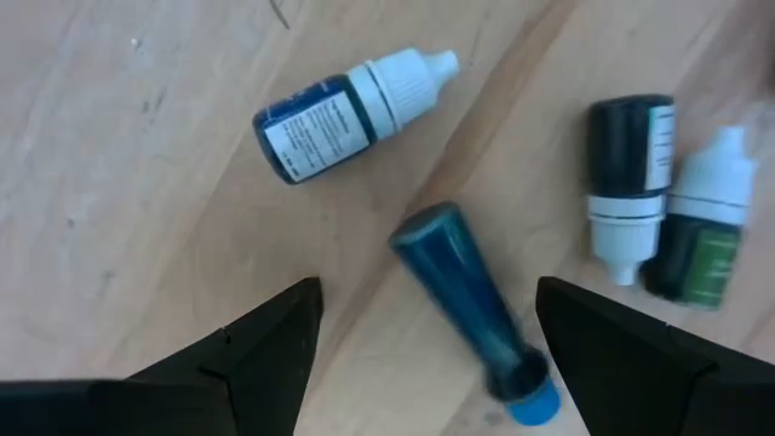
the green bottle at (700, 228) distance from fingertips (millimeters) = 72
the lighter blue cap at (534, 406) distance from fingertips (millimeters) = 44
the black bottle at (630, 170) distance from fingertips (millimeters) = 59
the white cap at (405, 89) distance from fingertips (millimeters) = 54
